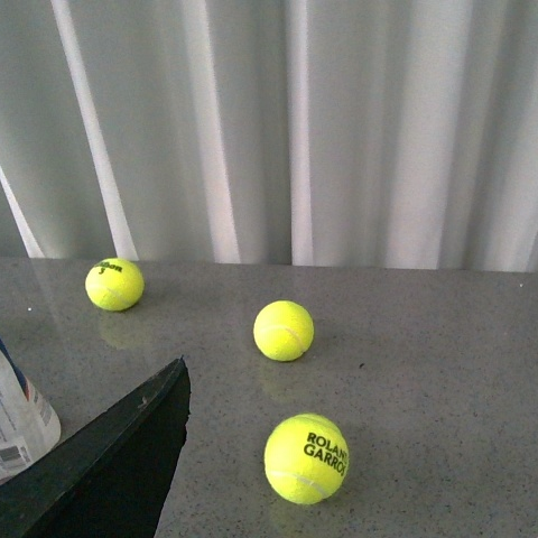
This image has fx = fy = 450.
The arm's lateral step to align the jaws with the ball at [305, 451] is 29 millimeters to the left.
In my own camera frame, to point at the ball at [305, 451] I have to go down.
